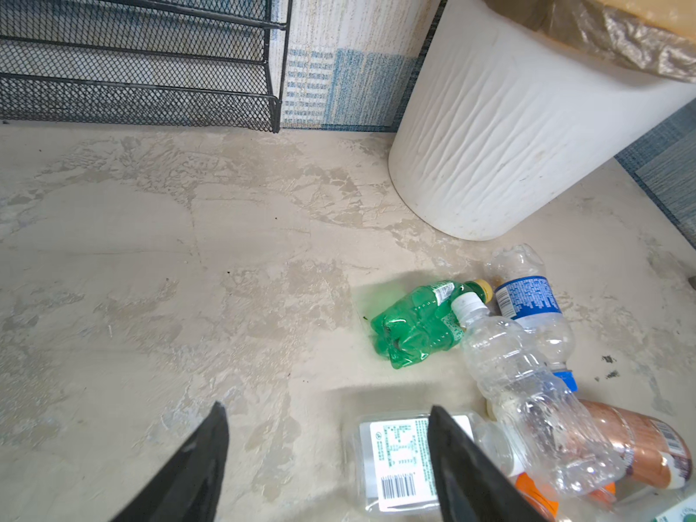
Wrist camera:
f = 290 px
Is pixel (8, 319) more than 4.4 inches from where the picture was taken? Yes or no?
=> Yes
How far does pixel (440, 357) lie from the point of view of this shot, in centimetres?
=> 34.0
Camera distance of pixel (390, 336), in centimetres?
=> 29.4
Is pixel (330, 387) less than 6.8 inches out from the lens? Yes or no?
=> No
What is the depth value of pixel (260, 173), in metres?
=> 0.389
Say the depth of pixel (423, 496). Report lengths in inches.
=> 9.3
